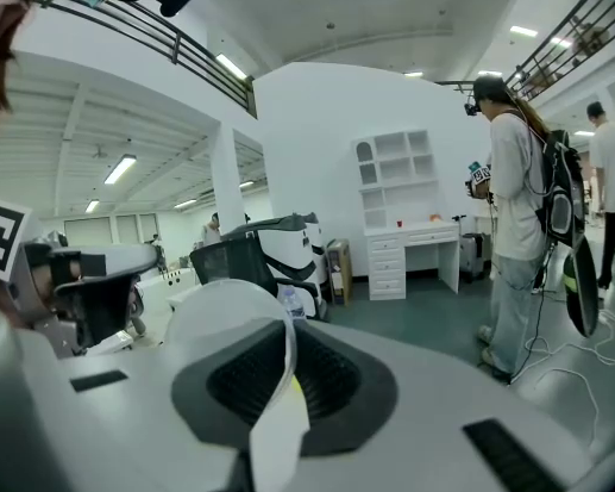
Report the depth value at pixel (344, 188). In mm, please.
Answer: It's about 2292 mm away.
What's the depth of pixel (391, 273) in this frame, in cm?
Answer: Around 181.4 cm.
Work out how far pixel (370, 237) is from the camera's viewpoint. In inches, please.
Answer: Pixel (370, 237) sits about 71.4 in away.
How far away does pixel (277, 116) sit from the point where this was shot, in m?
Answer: Maybe 2.328 m.
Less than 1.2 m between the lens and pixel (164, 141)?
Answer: No.
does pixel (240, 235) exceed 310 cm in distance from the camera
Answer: No.
